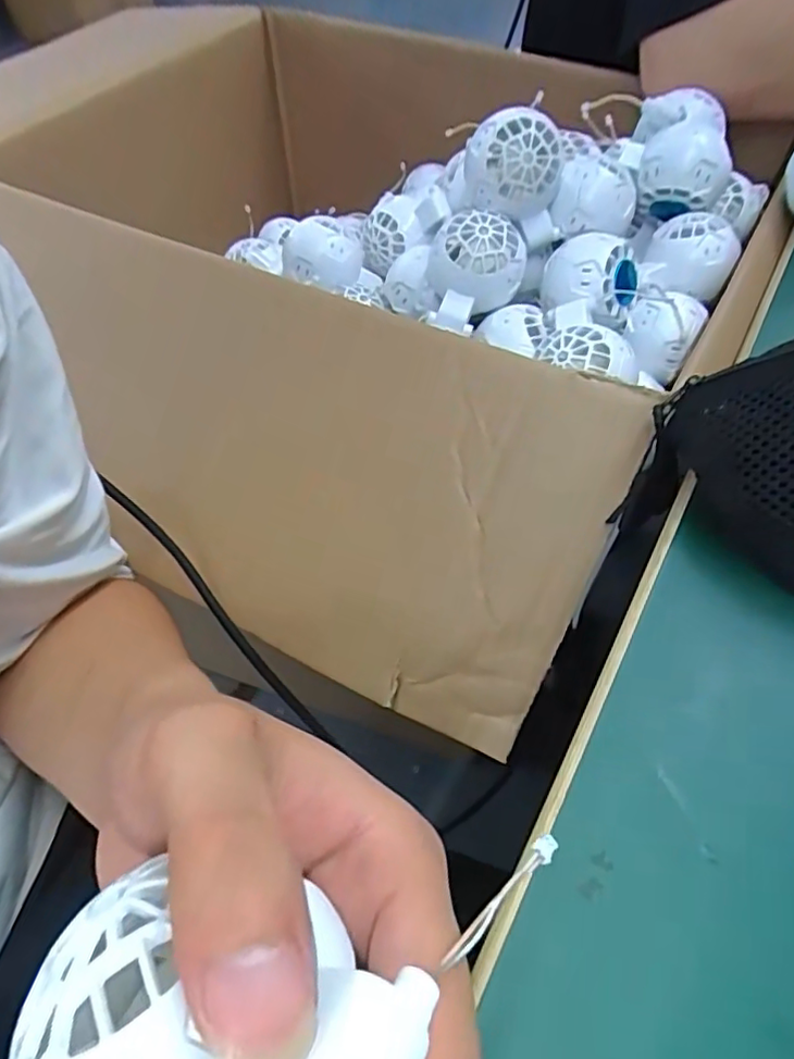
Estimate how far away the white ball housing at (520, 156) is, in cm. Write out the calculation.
Edges: (516, 106), (516, 221)
Real span ~ 7.3 cm
Span in the image = 221 - 106 = 115 px
Focal length ~ 630 px
Depth = focal length * real span / span in the image = 630 * 7.3 / 115 = 40.0 cm
